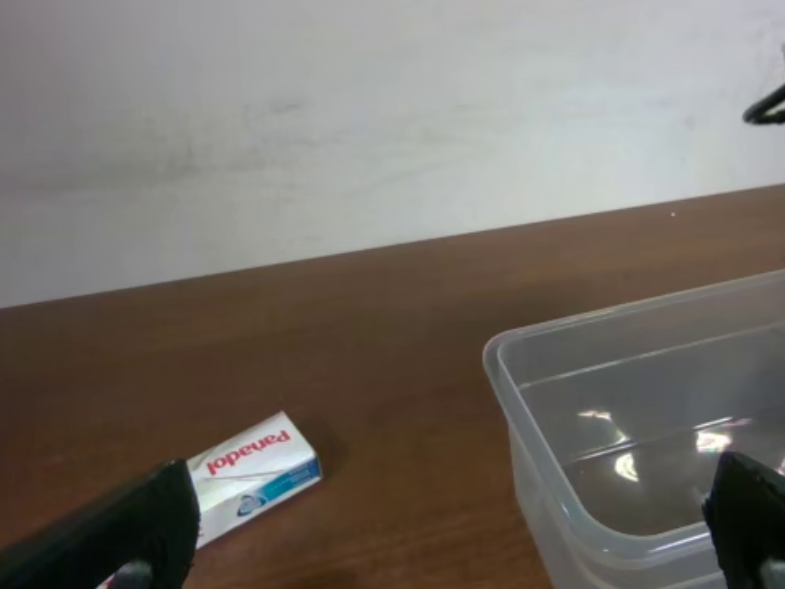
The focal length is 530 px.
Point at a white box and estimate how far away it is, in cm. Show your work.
Location: (262, 467)
Edge pixels: (225, 442), (262, 511)
Apparent size = √((262 - 225)² + (511 - 442)²) = 78 px
Real size ≈ 4.6 cm
Depth = focal length · real size / apparent size = 530 · 4.6 / 78 = 31.3 cm
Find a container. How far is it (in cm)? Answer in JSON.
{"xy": [643, 385], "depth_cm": 29.9}
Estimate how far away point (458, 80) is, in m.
0.557
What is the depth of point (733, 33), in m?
0.590
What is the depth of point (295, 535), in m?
0.290
